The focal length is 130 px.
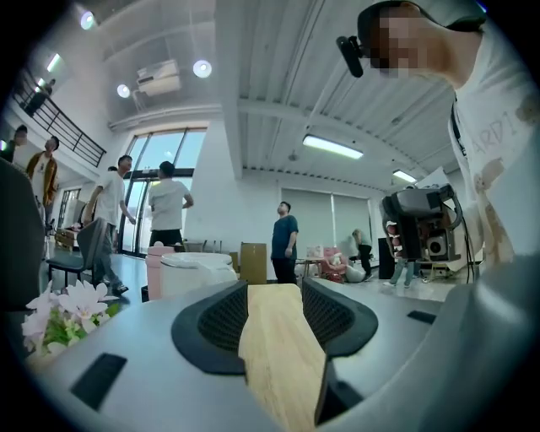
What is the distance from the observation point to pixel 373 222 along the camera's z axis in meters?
3.94

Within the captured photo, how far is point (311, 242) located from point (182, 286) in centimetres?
359.1

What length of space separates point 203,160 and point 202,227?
174.7 cm

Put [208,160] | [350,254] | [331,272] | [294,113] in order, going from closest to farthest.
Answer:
[294,113] < [331,272] < [208,160] < [350,254]

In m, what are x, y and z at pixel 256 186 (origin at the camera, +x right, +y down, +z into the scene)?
(-0.415, -0.768, 3.236)

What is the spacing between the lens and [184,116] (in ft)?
10.12

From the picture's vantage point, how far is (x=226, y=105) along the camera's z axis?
1.26 meters

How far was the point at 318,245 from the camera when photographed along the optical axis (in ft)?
7.91

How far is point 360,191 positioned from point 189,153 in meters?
5.78

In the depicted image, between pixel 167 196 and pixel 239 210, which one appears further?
pixel 239 210

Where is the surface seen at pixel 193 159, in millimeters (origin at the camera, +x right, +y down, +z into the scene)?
(-2342, -1651, 3242)

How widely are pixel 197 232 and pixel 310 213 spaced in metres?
2.99

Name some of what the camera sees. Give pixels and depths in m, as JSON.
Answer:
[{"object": "kettle", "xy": [197, 273], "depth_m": 0.152}]

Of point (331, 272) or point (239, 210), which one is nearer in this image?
point (331, 272)

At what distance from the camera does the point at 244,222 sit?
3033 millimetres

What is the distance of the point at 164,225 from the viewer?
3.709 feet

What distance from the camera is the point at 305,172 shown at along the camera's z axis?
3.37 metres

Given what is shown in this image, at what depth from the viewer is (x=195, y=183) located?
2.85 m
